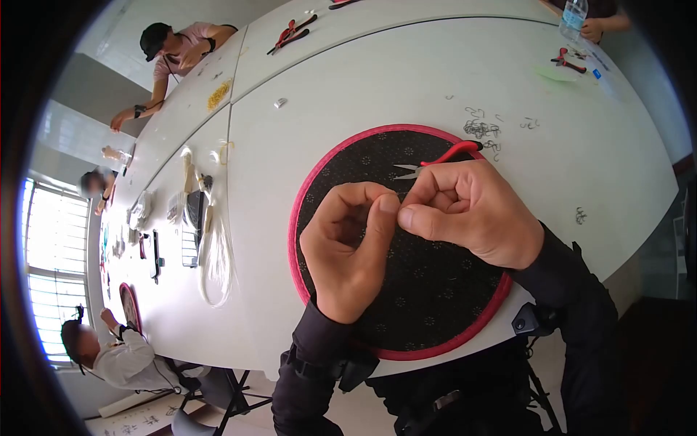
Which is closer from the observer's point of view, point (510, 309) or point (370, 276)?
point (370, 276)

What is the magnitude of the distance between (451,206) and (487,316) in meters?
0.16

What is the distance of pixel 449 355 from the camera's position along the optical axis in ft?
0.74

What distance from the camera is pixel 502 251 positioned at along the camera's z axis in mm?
135

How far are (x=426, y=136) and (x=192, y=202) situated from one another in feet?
1.57

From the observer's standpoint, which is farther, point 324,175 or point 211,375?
point 211,375

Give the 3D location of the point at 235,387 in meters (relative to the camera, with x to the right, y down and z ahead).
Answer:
(-0.594, 0.737, 0.713)

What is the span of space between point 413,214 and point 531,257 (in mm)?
99

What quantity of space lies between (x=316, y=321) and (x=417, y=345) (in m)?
0.12

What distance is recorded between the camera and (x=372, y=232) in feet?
0.54

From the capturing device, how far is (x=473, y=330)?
22.0cm

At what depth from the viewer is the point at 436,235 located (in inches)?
5.64

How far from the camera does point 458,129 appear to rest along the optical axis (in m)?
0.27

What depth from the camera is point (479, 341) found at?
22.0 cm

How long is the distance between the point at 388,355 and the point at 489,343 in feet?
0.42

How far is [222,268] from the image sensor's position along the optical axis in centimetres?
34.0

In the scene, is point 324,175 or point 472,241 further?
point 324,175

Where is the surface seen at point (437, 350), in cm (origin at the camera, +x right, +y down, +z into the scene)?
(8.8, 14.4, 22.7)

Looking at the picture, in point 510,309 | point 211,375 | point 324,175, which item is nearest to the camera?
point 510,309

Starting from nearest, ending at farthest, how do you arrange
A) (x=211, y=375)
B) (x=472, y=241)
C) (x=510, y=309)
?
(x=472, y=241) → (x=510, y=309) → (x=211, y=375)

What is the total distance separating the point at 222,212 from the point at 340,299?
1.047ft

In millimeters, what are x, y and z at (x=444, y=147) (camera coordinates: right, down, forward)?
(105, -107, 261)

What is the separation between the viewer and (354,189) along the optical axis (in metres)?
0.17
